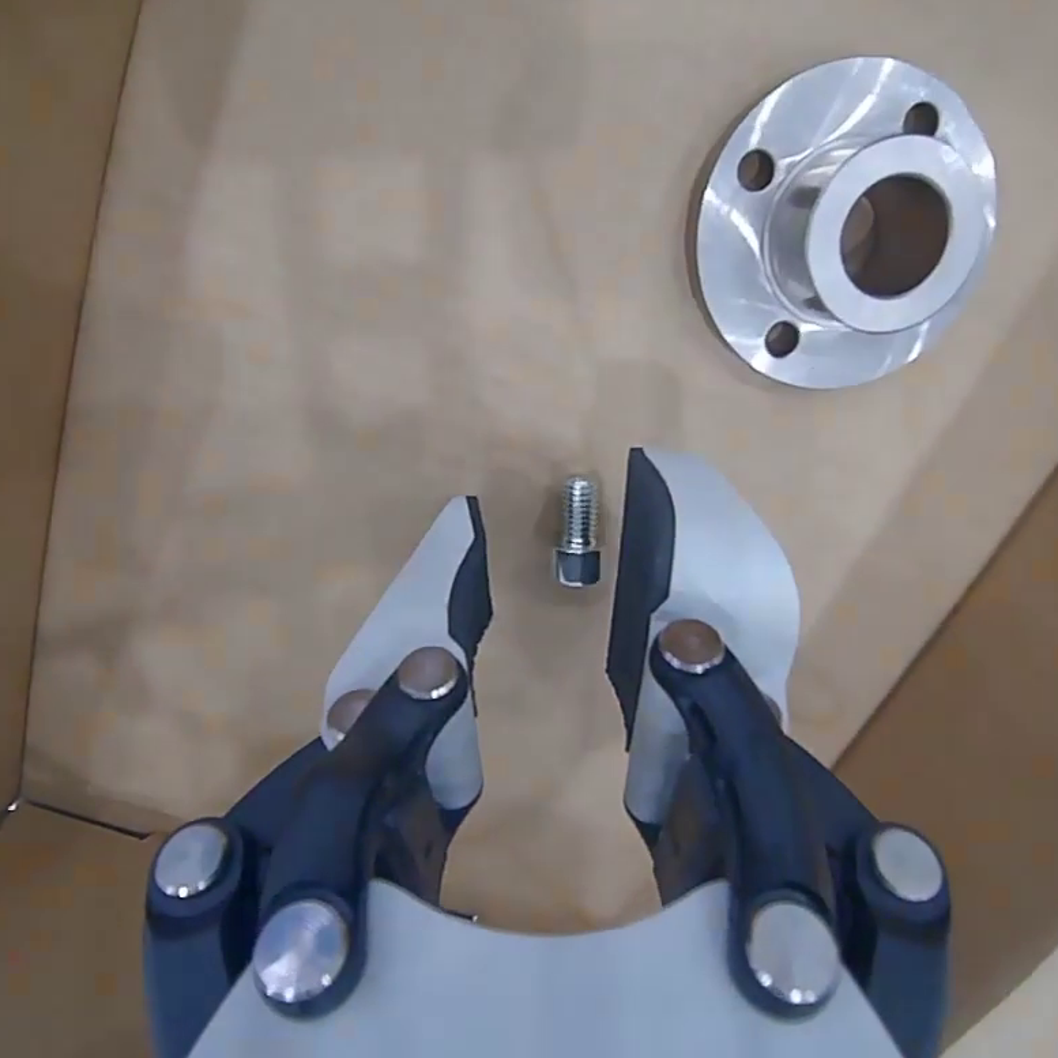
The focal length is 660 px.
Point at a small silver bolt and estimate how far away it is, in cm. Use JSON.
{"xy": [576, 546], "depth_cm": 13.5}
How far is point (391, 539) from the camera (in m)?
0.140
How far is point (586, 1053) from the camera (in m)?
0.050
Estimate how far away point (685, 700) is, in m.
0.081
